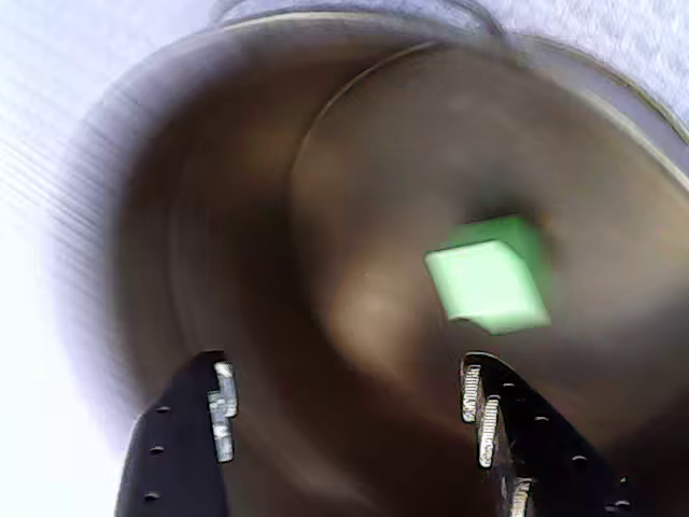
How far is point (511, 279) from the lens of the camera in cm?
18.7

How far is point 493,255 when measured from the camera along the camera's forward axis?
0.186 m

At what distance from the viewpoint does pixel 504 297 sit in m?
0.191
